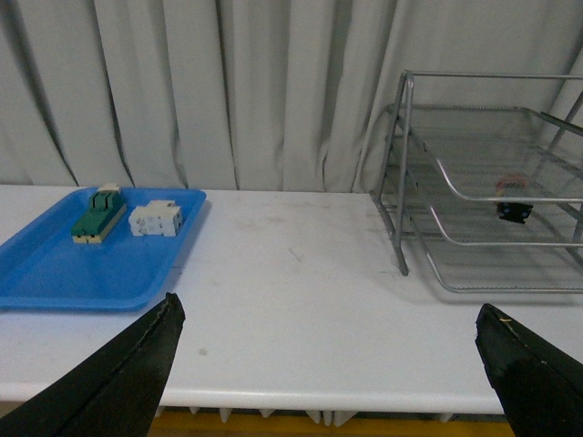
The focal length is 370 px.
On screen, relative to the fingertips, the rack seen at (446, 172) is higher.
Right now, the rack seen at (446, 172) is 15 inches from the gripper tips.
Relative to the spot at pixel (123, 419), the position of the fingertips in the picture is higher.
